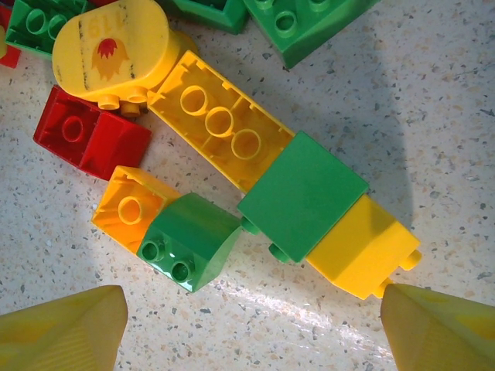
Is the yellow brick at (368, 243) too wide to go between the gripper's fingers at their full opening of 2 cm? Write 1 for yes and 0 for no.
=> 1
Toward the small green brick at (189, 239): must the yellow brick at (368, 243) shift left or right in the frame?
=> left
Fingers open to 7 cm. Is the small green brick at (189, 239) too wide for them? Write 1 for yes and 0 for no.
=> 0
